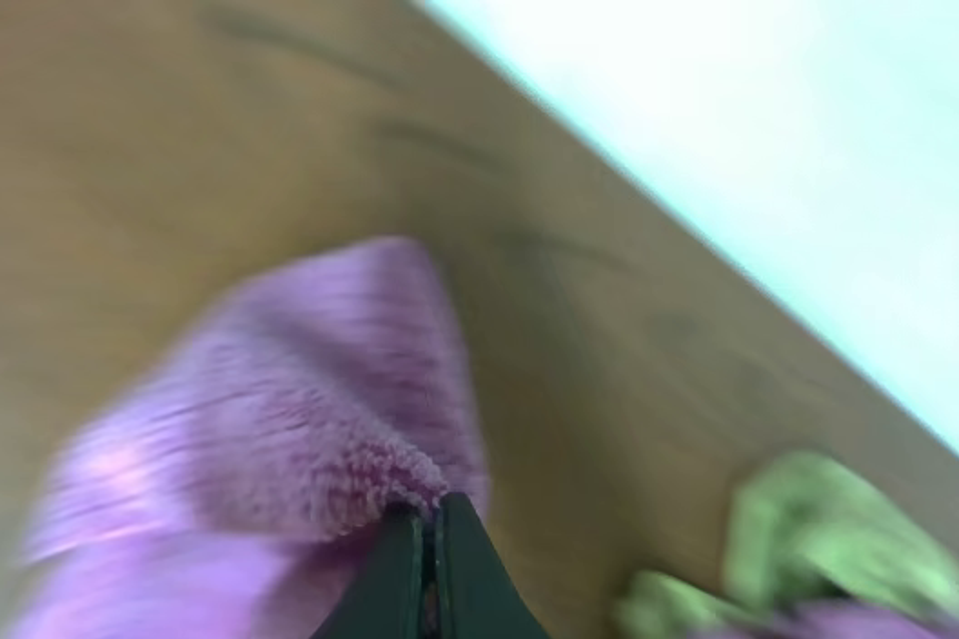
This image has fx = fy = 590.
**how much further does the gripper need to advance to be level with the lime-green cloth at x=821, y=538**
21.5 cm

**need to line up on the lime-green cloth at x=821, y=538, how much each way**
right by 25.8 cm / down by 21.1 cm

